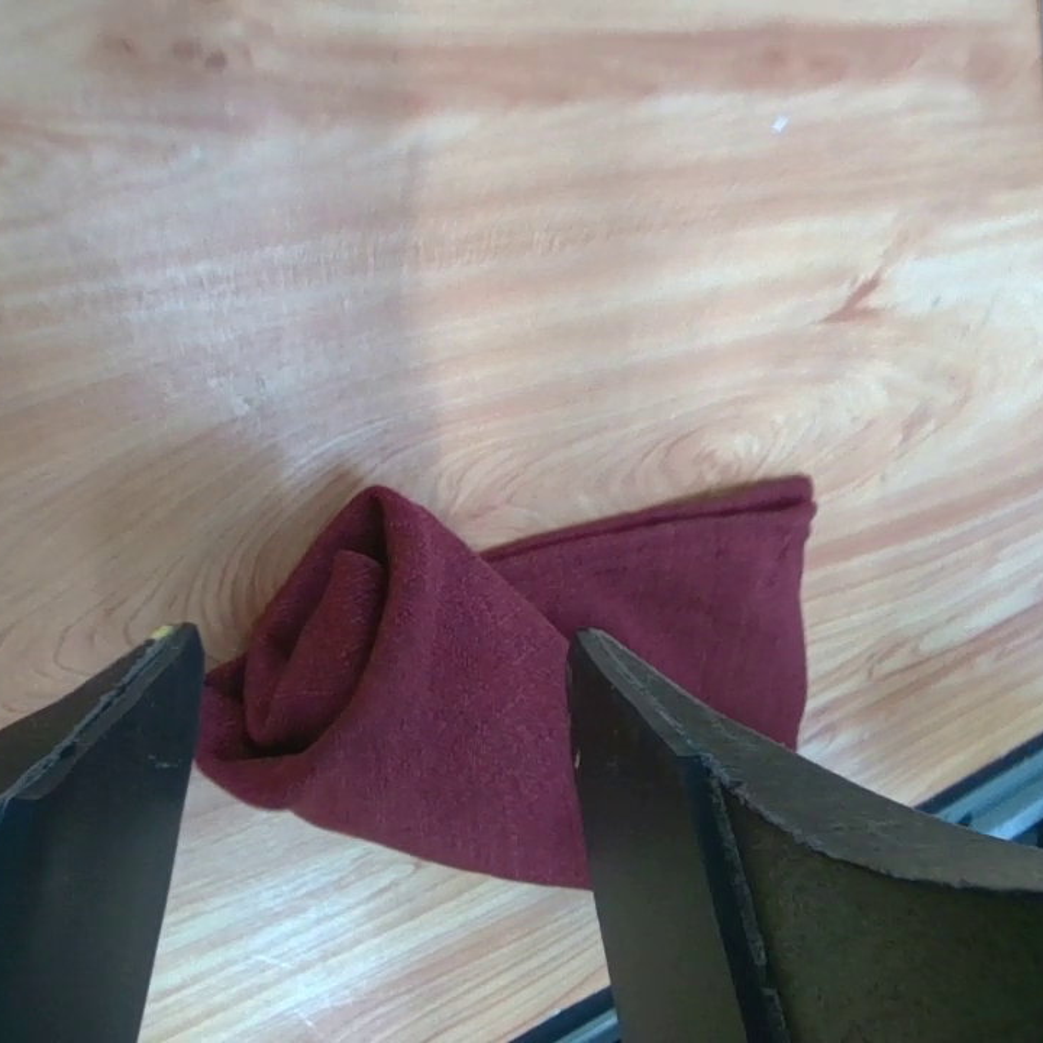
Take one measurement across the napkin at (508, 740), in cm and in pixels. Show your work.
True size ≈ 7.7 cm
Opposite edges: (504, 545), (512, 879)
Apparent size = sqrt((512 - 504)^2 + (879 - 545)^2) = 334 px
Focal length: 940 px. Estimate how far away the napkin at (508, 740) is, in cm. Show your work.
Depth = focal length * true size / apparent size = 940 * 7.7 / 334 = 21.7 cm
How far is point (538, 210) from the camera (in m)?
0.204
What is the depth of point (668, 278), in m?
0.227
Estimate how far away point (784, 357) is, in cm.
25.5
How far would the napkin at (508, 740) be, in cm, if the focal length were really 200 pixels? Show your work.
Depth = focal length * true size / apparent size = 200 * 7.7 / 334 = 4.6 cm
